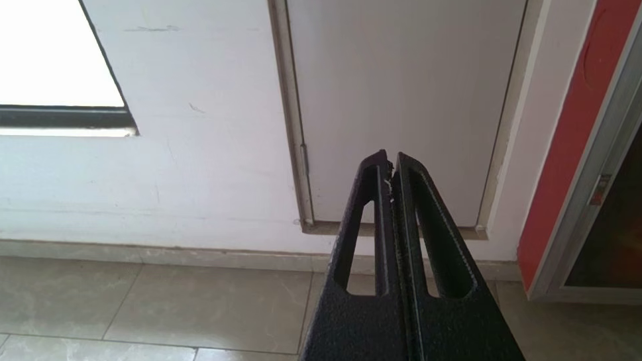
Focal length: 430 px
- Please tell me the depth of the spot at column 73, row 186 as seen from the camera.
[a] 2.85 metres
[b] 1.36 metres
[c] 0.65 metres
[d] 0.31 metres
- b
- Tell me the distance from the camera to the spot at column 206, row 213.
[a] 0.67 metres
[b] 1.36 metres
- b
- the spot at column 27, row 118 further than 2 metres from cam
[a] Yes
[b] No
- b
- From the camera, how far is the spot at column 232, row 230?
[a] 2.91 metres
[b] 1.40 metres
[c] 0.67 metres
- b
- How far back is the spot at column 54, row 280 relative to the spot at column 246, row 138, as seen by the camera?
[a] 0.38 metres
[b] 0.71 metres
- a
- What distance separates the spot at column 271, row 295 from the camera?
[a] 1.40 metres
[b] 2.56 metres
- a
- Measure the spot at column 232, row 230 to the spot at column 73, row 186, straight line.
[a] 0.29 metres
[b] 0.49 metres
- b
